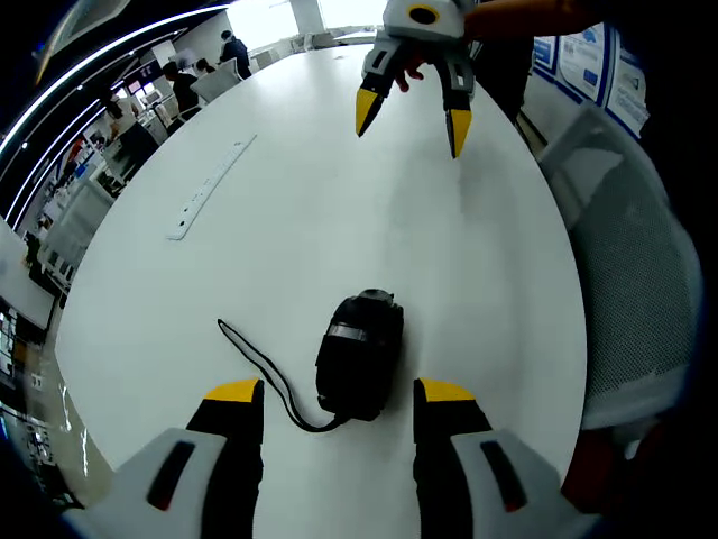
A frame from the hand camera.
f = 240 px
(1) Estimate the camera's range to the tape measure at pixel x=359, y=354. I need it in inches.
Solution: It's about 4.8 in away.
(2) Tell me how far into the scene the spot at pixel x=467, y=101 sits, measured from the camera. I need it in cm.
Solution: Depth: 16.1 cm.
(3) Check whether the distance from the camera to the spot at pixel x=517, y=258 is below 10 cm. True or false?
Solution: False.
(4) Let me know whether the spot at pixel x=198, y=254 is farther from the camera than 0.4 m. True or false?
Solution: False.
